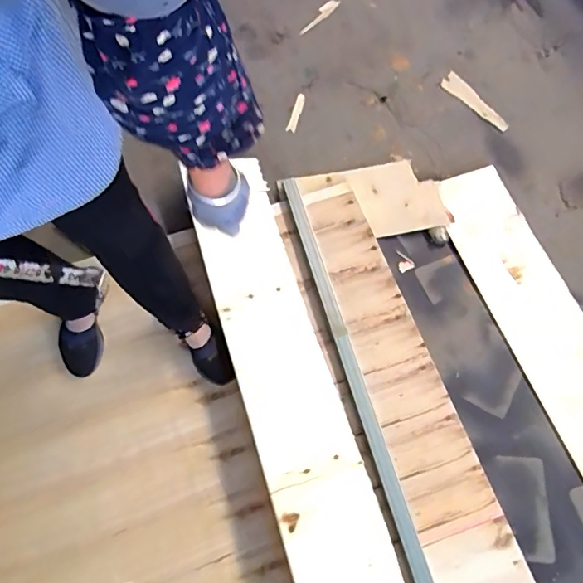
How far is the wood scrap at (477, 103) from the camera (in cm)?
146.5
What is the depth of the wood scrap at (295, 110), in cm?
146.0
